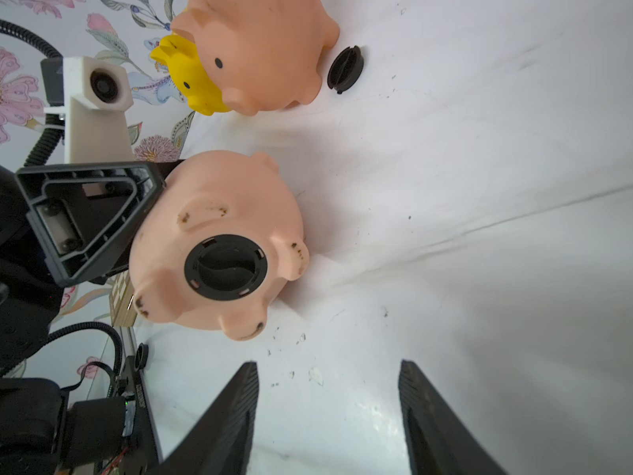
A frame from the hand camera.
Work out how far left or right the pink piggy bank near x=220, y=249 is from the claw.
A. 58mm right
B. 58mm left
B.
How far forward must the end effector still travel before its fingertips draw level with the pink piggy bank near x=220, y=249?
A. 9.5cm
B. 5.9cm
B.
